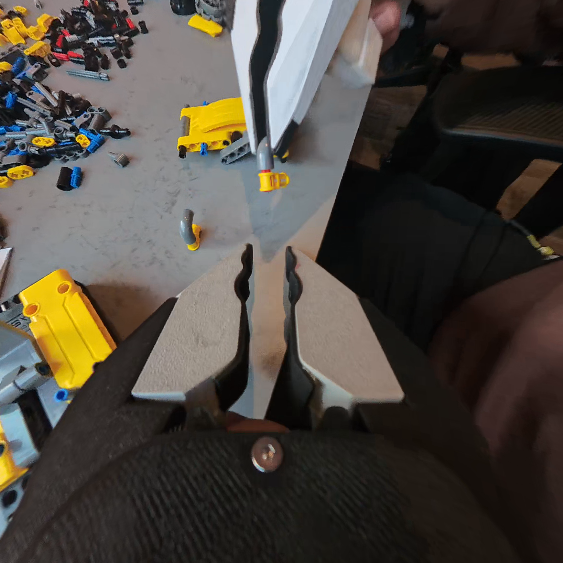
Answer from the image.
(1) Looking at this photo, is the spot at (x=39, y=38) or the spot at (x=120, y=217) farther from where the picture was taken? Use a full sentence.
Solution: Measured from the camera, the farther of the spot at (x=39, y=38) and the spot at (x=120, y=217) is the spot at (x=39, y=38).
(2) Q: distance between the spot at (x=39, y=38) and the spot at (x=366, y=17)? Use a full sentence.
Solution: The direct distance between the spot at (x=39, y=38) and the spot at (x=366, y=17) works out to 0.333 metres.
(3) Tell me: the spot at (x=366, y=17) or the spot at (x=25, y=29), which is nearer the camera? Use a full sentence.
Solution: Of the spot at (x=366, y=17) and the spot at (x=25, y=29), the lower depth value goes to the spot at (x=366, y=17).
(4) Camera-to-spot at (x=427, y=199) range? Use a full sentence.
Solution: The estimated depth of the spot at (x=427, y=199) from the camera is 0.286 metres.
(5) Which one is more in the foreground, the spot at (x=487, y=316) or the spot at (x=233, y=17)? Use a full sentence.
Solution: Of the spot at (x=233, y=17) and the spot at (x=487, y=316), the one nearer the lens is the spot at (x=233, y=17).
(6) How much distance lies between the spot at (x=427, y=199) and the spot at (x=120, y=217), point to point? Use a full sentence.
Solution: The straight-line distance between the spot at (x=427, y=199) and the spot at (x=120, y=217) is 0.294 metres.
